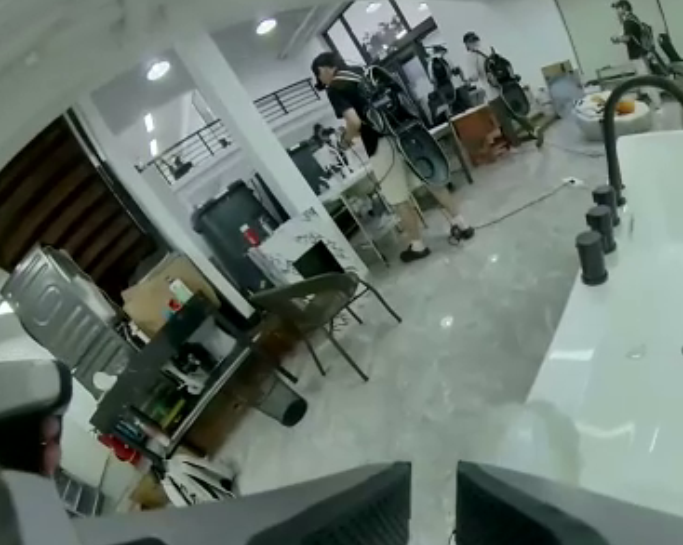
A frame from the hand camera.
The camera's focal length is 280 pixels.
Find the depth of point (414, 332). 149.5 cm.
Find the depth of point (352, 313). 195.8 cm.
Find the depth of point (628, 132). 186.5 cm.
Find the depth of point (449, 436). 84.5 cm.
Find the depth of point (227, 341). 240.2 cm.
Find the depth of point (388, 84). 174.3 cm.
